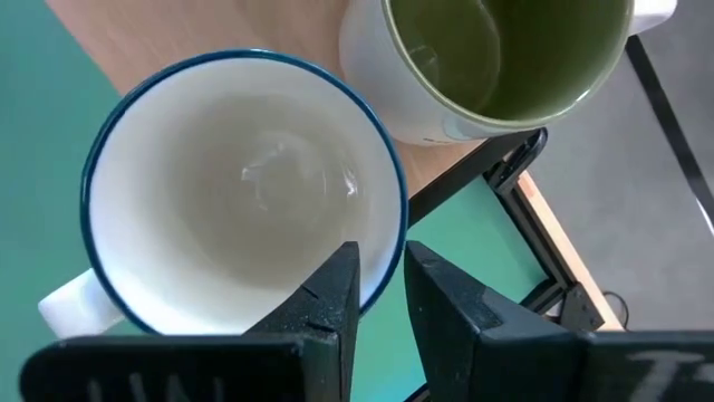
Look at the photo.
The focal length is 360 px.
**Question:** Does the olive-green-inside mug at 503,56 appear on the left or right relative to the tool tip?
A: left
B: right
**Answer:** B

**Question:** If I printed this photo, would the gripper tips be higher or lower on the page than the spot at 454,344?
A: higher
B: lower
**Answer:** A

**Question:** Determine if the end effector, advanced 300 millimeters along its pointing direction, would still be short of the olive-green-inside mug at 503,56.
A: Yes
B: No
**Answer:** B

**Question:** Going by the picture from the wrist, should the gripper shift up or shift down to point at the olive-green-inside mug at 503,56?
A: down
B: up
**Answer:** B

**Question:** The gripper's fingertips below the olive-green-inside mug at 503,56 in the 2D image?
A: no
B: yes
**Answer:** B

